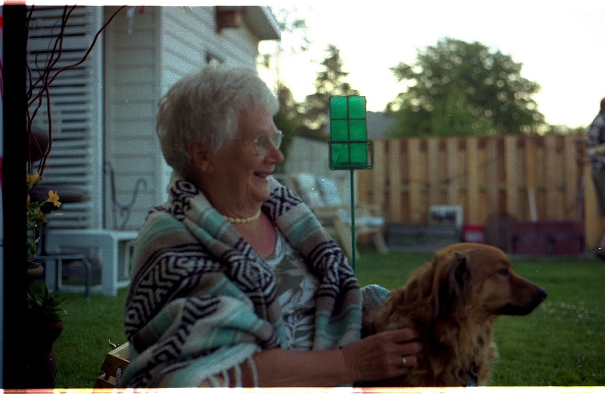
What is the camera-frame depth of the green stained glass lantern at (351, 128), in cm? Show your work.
Edges: (351, 95), (351, 169)
Real size across the view ≈ 23.6 cm
Apparent size = 169 − 95 = 74 px
Focal length ≈ 560 px
Distance = focal length × real size ÷ apparent size = 560 × 23.6 ÷ 74 = 178.6 cm
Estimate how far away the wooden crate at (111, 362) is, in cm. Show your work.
Edges: (125, 342), (104, 388)
Real size across the view ≈ 16.7 cm
Apparent size = √((125 − 104)² + (388 − 342)²) = 51 px
Distance = focal length × real size ÷ apparent size = 560 × 16.7 ÷ 51 = 183.4 cm
